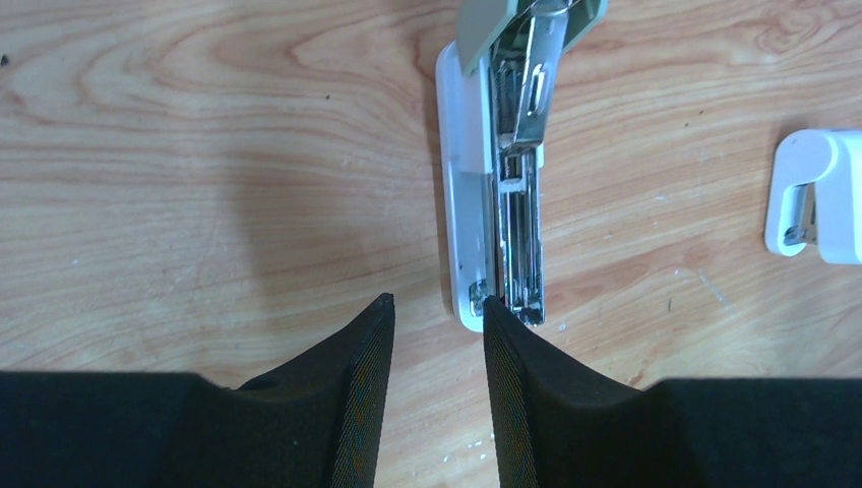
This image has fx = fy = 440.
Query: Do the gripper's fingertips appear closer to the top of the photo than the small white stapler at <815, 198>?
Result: No.
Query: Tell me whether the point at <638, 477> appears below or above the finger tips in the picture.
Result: In the picture, the point at <638, 477> is below the finger tips.
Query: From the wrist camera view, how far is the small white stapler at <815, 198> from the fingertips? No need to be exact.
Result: Something like 20 centimetres.
